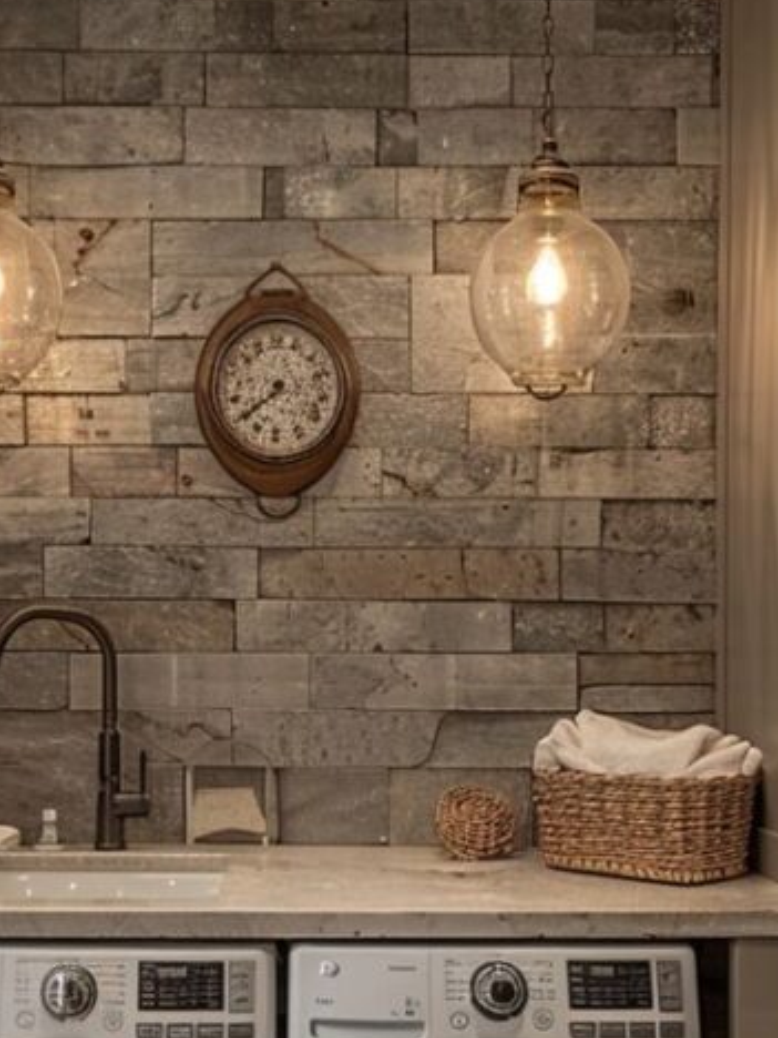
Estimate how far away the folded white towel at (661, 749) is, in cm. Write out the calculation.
Edge pixels: (538, 740), (762, 759)
Physical size: about 38.1 cm
Apparent size = sqrt((762 - 538)^2 + (759 - 740)^2) = 225 px
Focal length: about 1820 px
Distance = focal length * physical size / apparent size = 1820 * 38.1 / 225 = 308.2 cm
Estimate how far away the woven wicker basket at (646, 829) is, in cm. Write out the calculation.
Edge pixels: (534, 828), (754, 831)
Physical size: about 36.3 cm
Apparent size = sqrt((754 - 534)^2 + (831 - 828)^2) = 220 px
Distance = focal length * physical size / apparent size = 1820 * 36.3 / 220 = 300.3 cm
